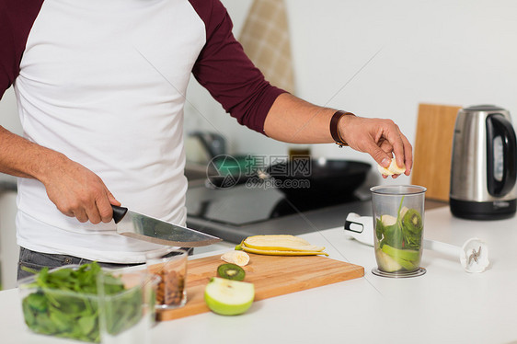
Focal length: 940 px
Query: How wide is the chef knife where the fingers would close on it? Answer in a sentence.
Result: Width-wise, the chef knife comes in at 0.04 m.
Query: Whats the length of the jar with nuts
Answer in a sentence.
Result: From one end to the other, the jar with nuts is roughly 0.08 m.
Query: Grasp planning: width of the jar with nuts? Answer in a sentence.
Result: Measured across, the jar with nuts comes to 0.06 m.
